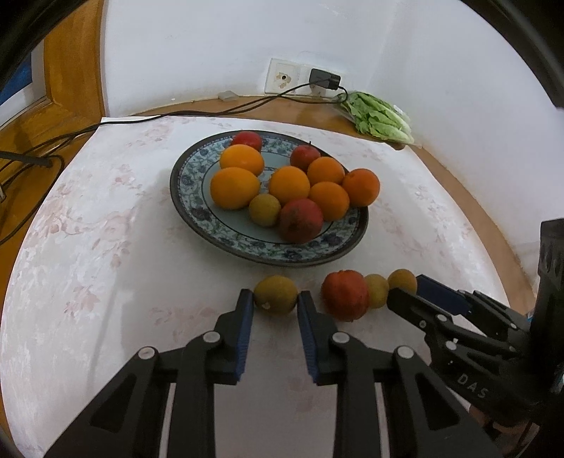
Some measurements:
**Q: distance between pixel (271, 206) and pixel (146, 280) in centimetres? Format: JSON**
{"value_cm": 9.8}

**Estimate how far from the lens pixel (252, 57) is. Report lengths in centimetres. Format: JSON**
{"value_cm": 31.6}

**Which one's nearer, pixel (146, 280) or pixel (339, 215)? Format: JSON**
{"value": "pixel (146, 280)"}

**Check whether pixel (271, 206) lies at a greater depth than pixel (454, 268). Format: JSON**
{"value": false}

**Range to pixel (253, 121) in centimetres? Format: JSON**
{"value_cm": 29.9}

**How far away from the viewer does pixel (386, 91) sit in centimetres? Format: JSON**
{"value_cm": 50.3}

**Based on this photo, what's the distance between pixel (253, 121) and pixel (252, 57) in centimetres? Format: JSON**
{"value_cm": 18.3}

